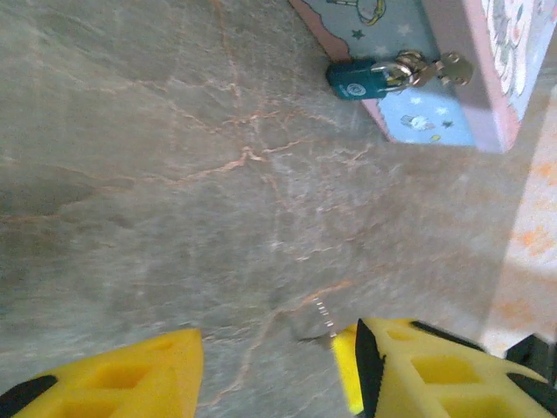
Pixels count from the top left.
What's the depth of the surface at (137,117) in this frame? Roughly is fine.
around 5 inches
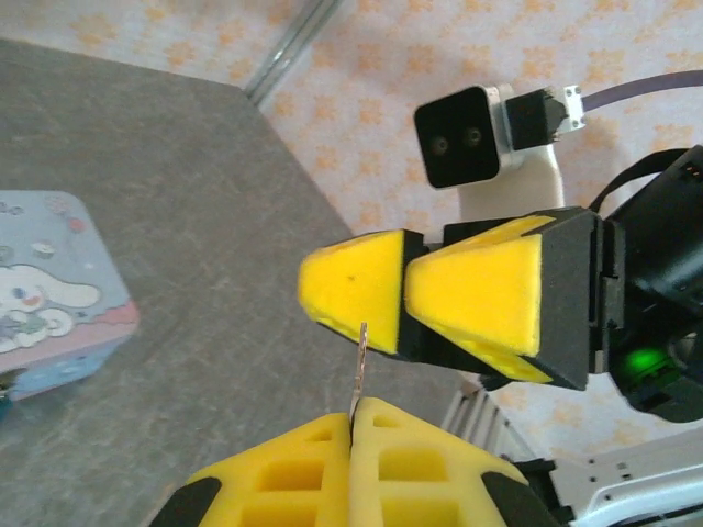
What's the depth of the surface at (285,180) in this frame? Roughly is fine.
around 30 inches
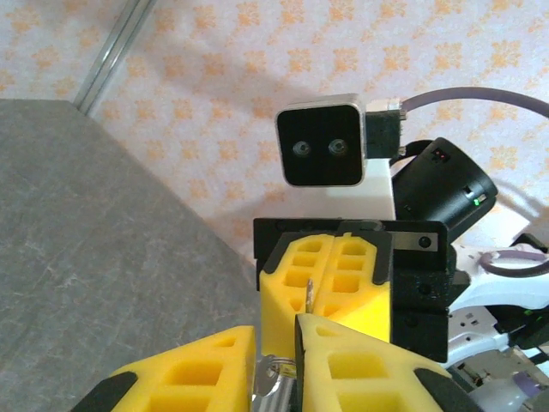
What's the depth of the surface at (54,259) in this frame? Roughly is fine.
around 18 inches
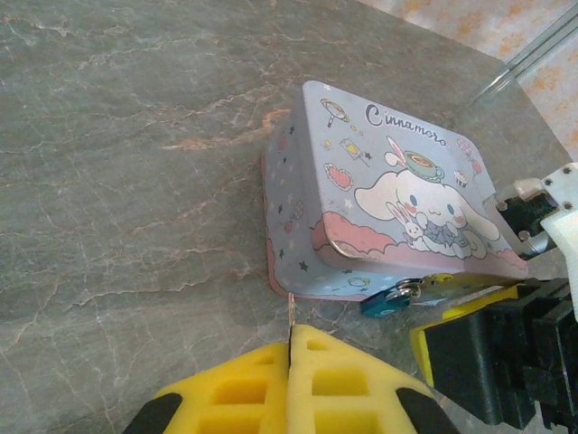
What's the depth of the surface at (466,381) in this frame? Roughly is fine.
around 8 inches
